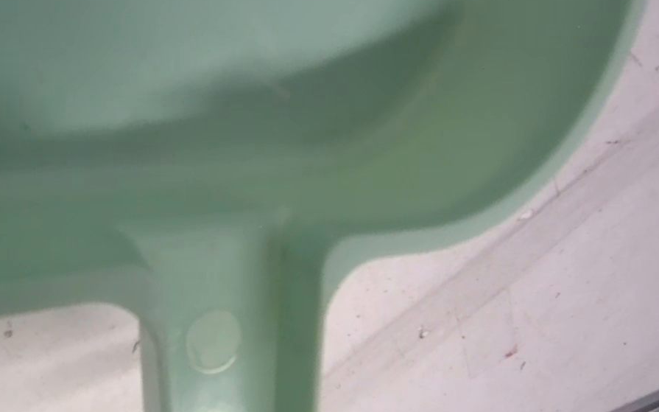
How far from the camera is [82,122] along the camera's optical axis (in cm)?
8.4

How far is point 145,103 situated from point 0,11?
0.091 ft

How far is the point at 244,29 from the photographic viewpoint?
9.6cm

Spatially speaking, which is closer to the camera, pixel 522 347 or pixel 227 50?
pixel 227 50

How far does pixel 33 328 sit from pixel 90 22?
2.49 inches

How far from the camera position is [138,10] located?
0.278 feet

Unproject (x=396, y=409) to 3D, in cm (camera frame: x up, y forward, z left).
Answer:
(-6.6, 18.1, -2.2)

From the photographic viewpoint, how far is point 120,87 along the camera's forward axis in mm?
86

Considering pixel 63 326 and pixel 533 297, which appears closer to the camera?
pixel 63 326

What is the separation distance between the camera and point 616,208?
0.187m

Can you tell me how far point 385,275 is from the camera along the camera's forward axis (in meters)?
0.149

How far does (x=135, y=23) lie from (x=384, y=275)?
0.093 m

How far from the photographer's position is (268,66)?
3.93 inches

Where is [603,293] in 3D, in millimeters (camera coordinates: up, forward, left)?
(-30, 207, -89)

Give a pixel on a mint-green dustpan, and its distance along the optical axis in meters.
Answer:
[90,27], 0.081 meters

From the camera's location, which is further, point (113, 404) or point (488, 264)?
point (488, 264)

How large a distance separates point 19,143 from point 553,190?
144mm

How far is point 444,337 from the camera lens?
176 millimetres
